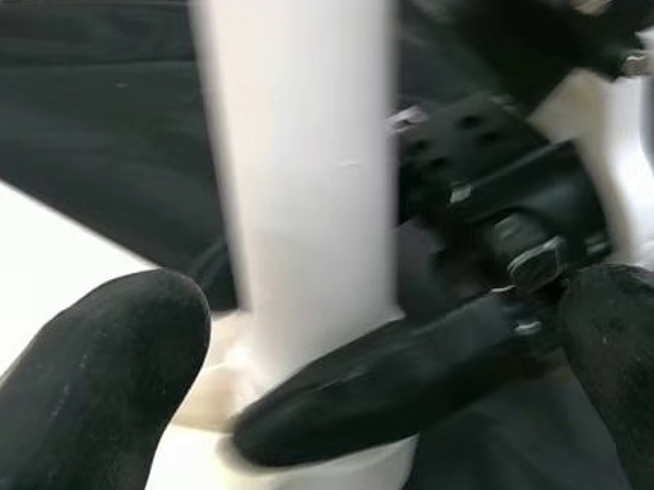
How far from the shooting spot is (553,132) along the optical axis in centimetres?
14.4

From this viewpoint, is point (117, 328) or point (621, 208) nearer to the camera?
point (117, 328)

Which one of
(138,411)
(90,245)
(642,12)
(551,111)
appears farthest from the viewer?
(90,245)

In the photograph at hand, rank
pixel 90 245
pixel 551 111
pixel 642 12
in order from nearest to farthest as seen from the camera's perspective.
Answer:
pixel 642 12 → pixel 551 111 → pixel 90 245

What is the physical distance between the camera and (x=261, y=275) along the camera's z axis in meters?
0.146

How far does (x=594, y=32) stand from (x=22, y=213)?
236 millimetres

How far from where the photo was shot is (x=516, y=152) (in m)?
0.141

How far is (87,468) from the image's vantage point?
0.062 metres

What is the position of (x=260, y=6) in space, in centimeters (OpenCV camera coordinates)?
(-1.3, -4.5, 11.7)

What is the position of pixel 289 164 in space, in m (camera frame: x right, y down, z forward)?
(-0.008, -0.017, 0.132)

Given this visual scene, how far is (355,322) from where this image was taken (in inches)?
5.87

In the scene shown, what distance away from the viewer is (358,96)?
12.8cm

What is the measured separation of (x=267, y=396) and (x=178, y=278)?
0.058m

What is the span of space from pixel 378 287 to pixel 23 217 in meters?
0.179

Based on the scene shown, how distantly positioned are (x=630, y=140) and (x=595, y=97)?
0.015m

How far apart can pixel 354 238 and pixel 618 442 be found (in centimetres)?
7.2

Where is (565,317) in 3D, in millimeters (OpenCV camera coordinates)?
(38, 12, 100)

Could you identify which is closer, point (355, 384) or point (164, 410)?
point (164, 410)

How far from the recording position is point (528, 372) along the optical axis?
0.133 metres

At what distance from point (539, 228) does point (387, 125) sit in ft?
0.134

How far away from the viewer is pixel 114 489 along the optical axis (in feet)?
0.222

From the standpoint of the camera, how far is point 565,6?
10.2 centimetres
